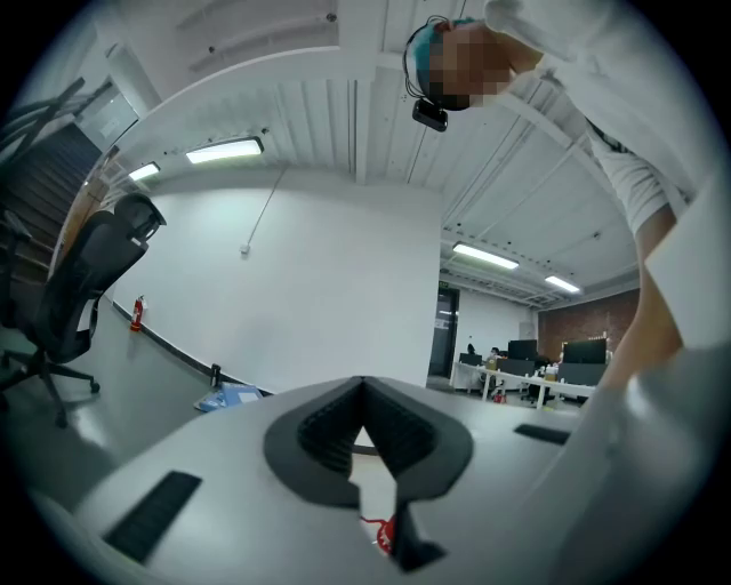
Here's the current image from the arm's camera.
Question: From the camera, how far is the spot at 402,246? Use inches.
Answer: 62.1in

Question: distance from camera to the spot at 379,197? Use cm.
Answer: 168.9cm

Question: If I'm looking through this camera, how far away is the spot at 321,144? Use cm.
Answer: 146.1cm

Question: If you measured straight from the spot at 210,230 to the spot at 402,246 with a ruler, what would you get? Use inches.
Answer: 83.6in

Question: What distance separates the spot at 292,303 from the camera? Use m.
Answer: 1.402m

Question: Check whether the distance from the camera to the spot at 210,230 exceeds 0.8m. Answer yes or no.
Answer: Yes

